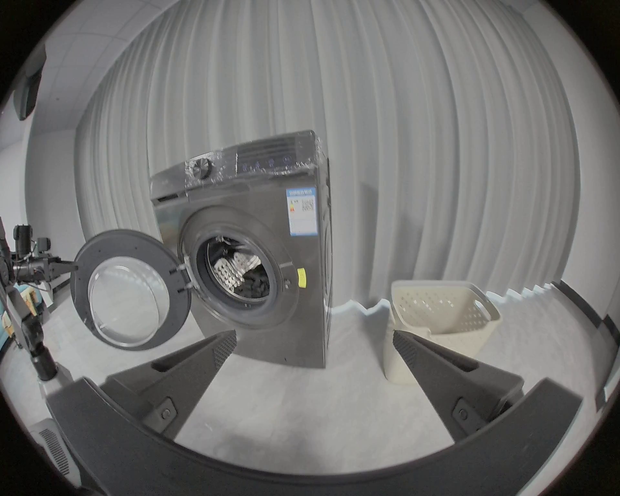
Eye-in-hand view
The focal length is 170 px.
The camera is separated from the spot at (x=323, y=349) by 21.5 inches.
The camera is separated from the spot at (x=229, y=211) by 16.4 inches.
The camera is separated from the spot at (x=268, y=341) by 22.8 inches.
